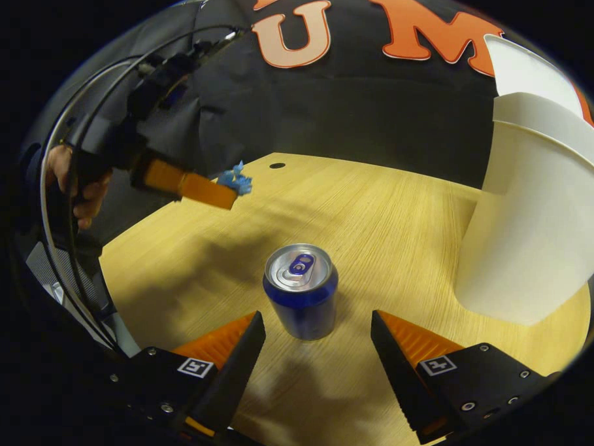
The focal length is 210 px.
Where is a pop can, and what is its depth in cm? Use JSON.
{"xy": [301, 290], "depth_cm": 14.1}
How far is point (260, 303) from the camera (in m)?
0.237
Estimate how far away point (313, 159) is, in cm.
63.4
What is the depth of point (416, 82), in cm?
31.0
